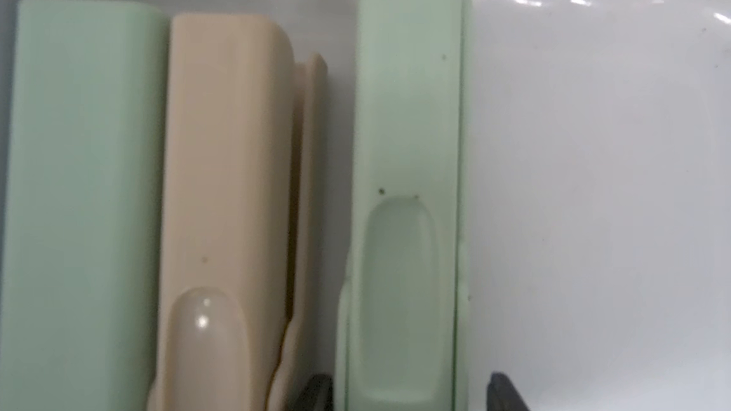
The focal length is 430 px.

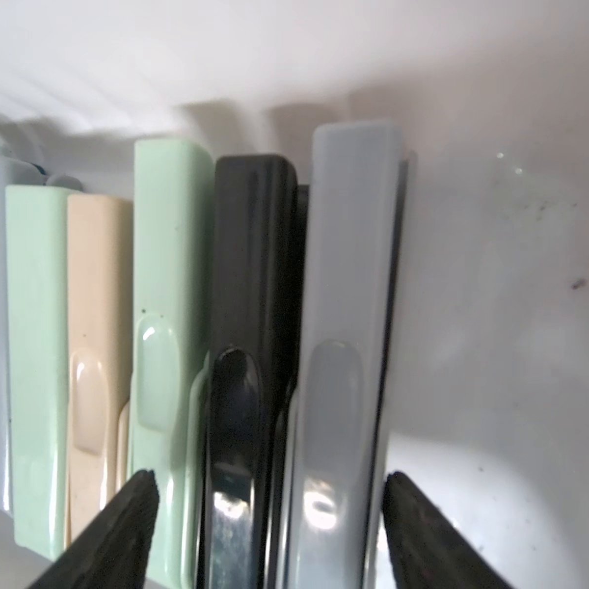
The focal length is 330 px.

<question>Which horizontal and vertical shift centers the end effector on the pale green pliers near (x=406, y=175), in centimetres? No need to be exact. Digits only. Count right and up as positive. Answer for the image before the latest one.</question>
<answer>[0, 5]</answer>
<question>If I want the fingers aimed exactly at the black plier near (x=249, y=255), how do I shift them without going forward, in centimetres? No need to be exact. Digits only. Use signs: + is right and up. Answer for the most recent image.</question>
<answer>[-1, 6]</answer>
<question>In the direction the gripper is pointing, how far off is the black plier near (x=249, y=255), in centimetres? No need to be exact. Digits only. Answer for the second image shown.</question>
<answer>2</answer>
